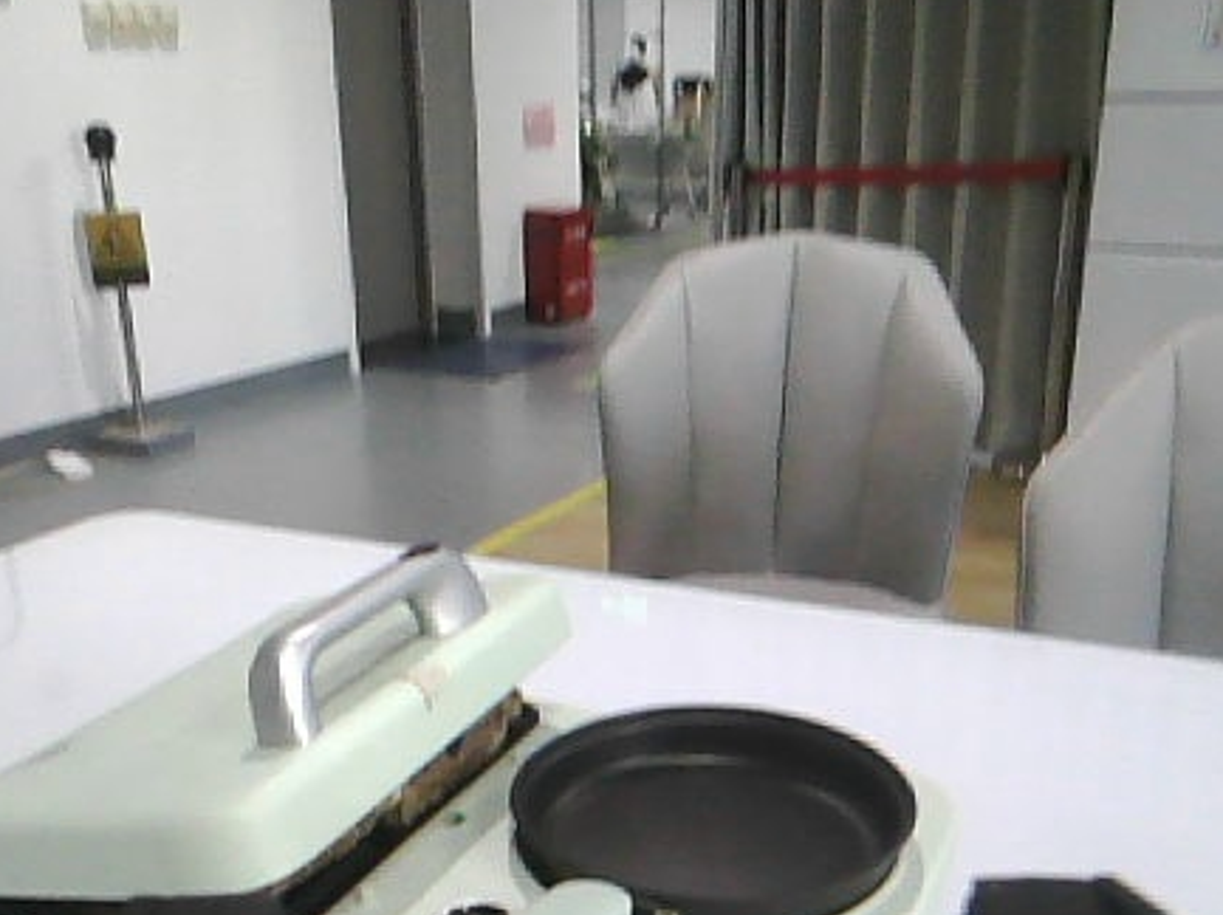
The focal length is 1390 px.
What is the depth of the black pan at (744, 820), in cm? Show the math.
True span ≈ 15.5 cm
Opposite edges: (515, 821), (913, 821)
Apparent span = 913 - 515 = 398 px
Distance from the camera = focal length × true span / apparent span = 1390 × 15.5 / 398 = 54.1 cm
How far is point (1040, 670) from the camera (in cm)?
86.0
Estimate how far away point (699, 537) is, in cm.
186.1
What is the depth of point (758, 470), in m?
1.846
